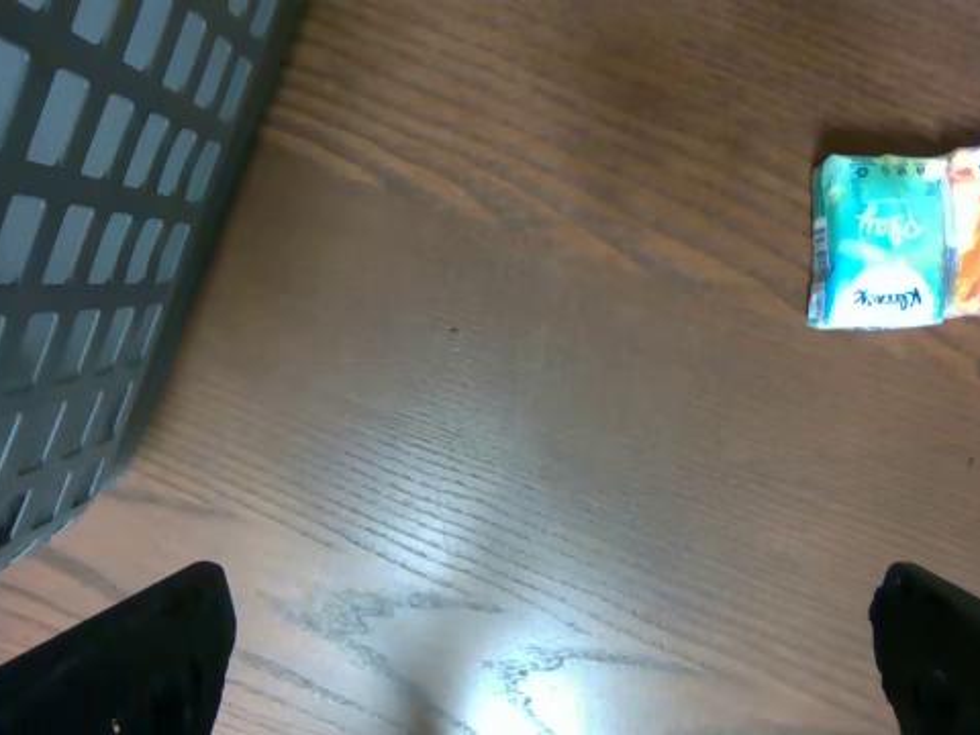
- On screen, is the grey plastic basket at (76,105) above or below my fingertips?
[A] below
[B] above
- B
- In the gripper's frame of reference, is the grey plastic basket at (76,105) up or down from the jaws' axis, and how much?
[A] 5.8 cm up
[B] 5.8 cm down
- A
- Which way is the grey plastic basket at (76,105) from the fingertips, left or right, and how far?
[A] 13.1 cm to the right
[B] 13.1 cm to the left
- B
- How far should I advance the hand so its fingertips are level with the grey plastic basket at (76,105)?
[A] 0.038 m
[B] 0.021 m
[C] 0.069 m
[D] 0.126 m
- D
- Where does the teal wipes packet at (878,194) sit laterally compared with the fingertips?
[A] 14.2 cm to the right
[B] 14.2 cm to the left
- A
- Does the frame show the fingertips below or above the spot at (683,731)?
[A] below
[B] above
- B
